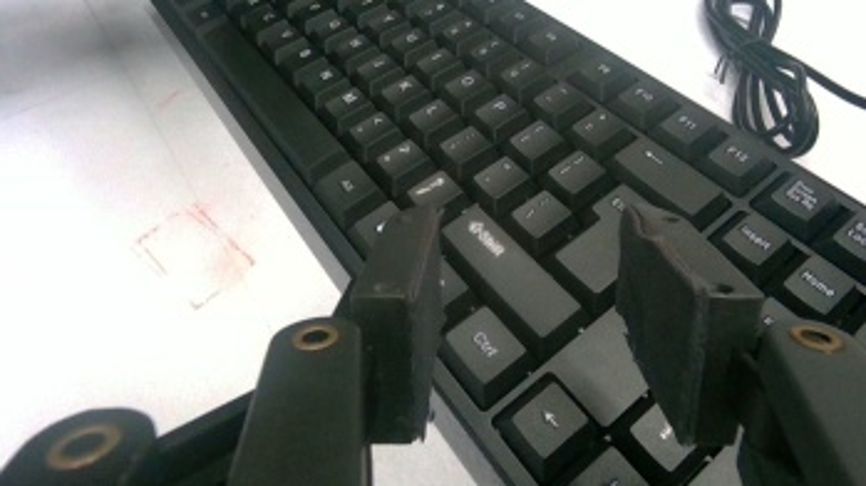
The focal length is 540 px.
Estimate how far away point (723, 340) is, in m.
0.071
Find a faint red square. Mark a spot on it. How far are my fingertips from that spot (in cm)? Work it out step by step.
Where the fingertips would meet: at (525, 248), depth ~ 11.2 cm
Faint red square: at (192, 254), depth ~ 18.7 cm
Forward = object depth - fingertip depth = 18.7 - 11.2 = 7.5 cm
Right of the fingertips ~ -11.0 cm
Down from the fingertips ~ 0.6 cm
Total distance = sqrt(forward**2 + right**2 + down**2) = sqrt(7.5**2 + (-11.0)**2 + 0.6**2) = 13.3 cm
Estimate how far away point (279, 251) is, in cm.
18.5
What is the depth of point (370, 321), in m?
0.072
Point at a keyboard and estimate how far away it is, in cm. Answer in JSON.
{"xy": [455, 107], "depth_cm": 19.5}
